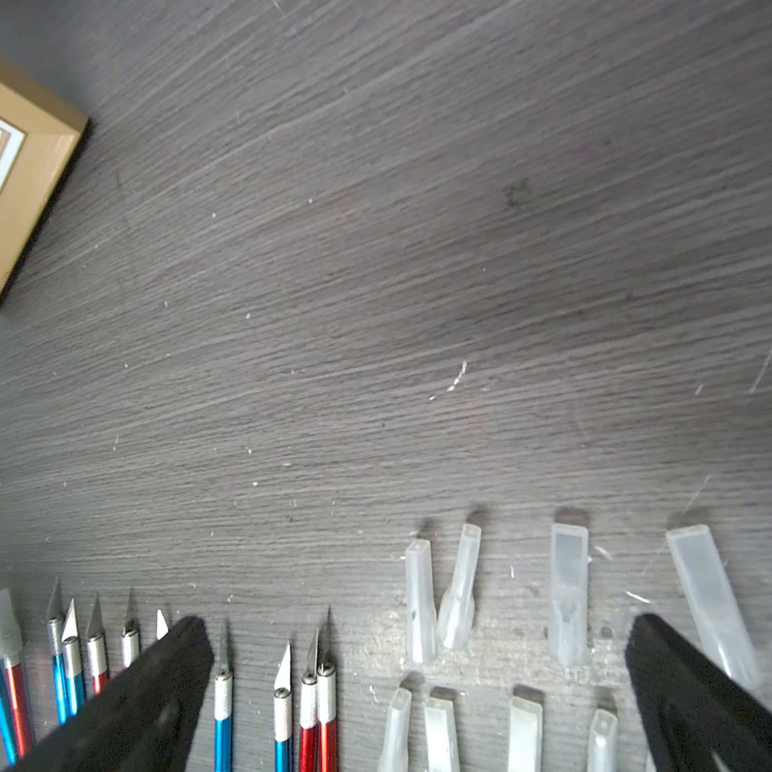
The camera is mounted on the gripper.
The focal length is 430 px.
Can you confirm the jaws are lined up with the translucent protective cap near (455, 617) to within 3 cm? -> no
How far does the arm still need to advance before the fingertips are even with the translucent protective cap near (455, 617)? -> The translucent protective cap near (455, 617): 0.049 m.
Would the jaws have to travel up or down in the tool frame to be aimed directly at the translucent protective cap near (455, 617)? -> You'd move down.
